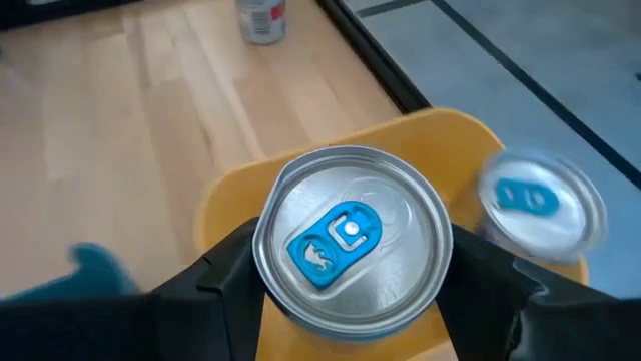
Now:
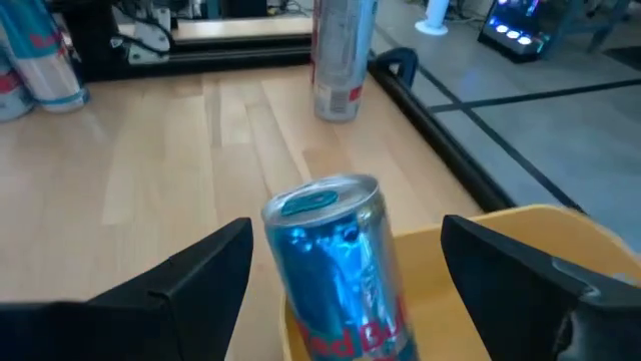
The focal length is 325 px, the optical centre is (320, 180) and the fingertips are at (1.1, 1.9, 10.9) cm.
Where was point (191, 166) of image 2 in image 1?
[125, 112]
